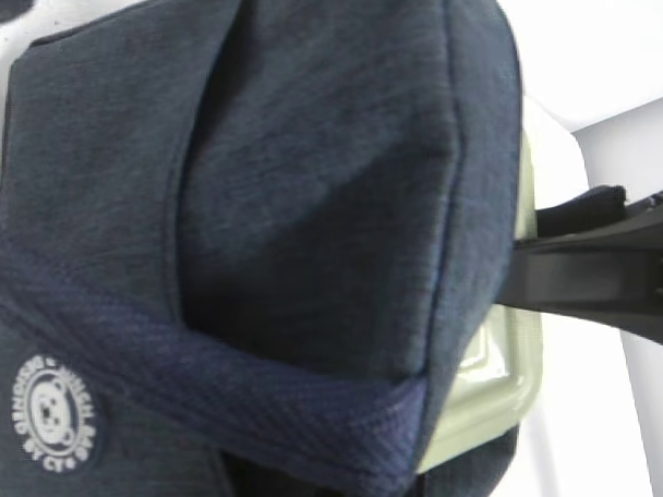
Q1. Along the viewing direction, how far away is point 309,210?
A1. The camera is 0.133 metres from point 309,210.

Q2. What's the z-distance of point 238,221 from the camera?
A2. 0.142 metres.

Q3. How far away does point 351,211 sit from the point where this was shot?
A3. It's roughly 0.128 metres from the lens.

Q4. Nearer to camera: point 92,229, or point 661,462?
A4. Point 92,229 is in front.

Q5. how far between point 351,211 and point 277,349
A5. Approximately 0.039 metres.

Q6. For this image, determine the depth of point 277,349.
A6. About 0.134 metres.

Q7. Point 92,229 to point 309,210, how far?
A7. Somewhere around 0.081 metres.

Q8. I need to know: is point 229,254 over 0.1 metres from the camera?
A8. yes

